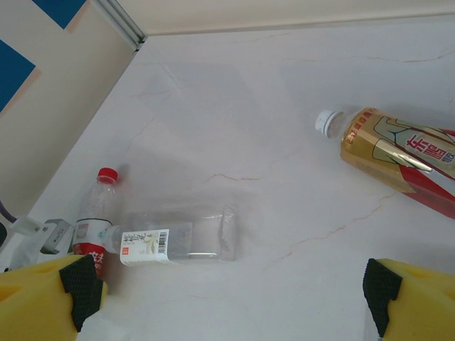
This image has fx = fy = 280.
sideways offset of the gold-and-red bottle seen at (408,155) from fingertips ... right: 159 mm
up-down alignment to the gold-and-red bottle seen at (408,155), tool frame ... down: 27 mm
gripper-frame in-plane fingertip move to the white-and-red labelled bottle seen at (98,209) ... left: 204 mm and down: 178 mm
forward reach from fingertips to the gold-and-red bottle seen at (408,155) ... 159 mm
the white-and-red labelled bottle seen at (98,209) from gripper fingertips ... 398 mm
